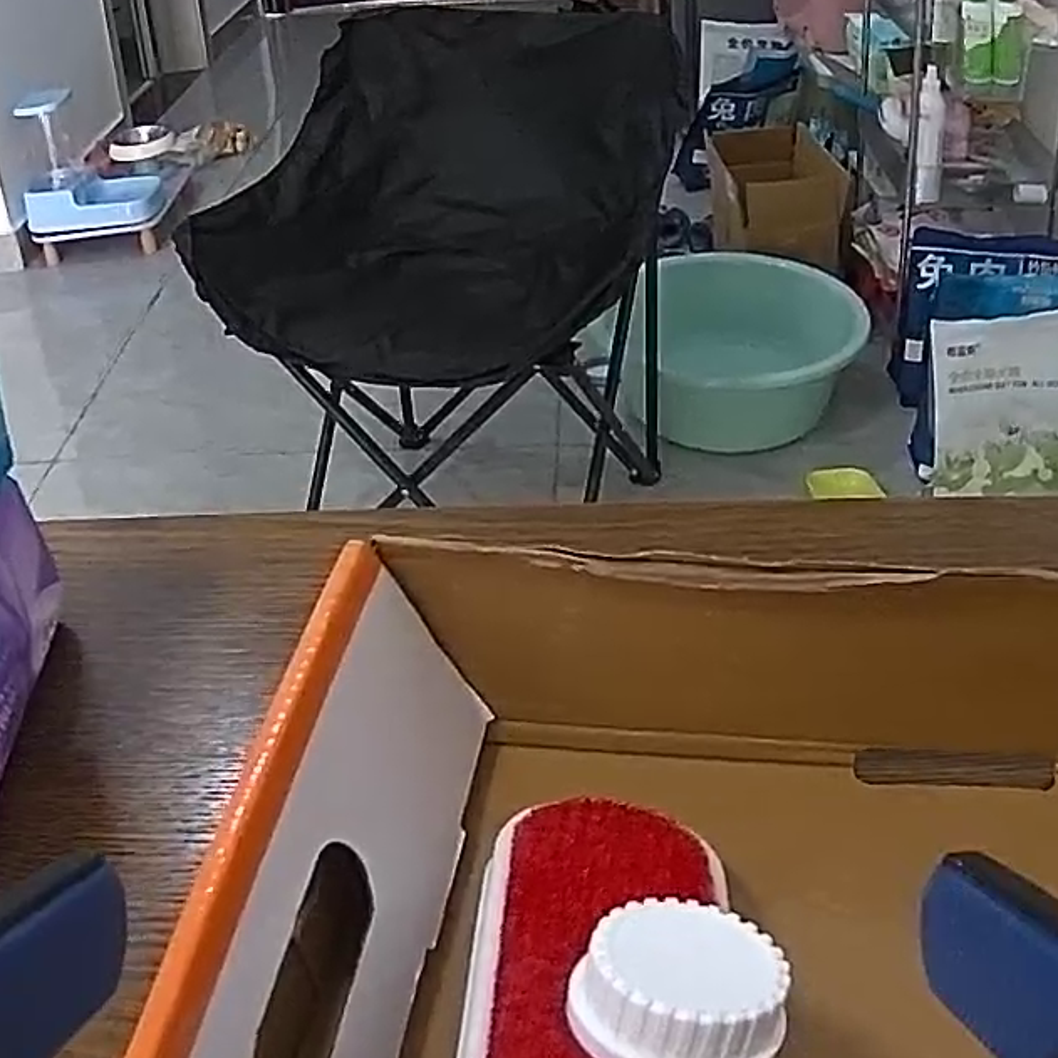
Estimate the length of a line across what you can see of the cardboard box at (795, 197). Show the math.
Physical span ~ 22.7 cm
Edges: (712, 186), (847, 204)
Apparent span = sqrt((847 - 712)**2 + (204 - 186)**2) = 136 px
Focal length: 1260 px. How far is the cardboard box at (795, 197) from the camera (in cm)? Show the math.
Distance from the camera = focal length * physical span / apparent span = 1260 * 22.7 / 136 = 210.3 cm
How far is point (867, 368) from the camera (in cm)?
192.7
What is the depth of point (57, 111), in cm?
244.7
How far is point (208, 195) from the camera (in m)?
2.76
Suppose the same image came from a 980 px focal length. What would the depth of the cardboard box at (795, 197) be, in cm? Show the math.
Distance from the camera = focal length * physical span / apparent span = 980 * 22.7 / 136 = 163.6 cm
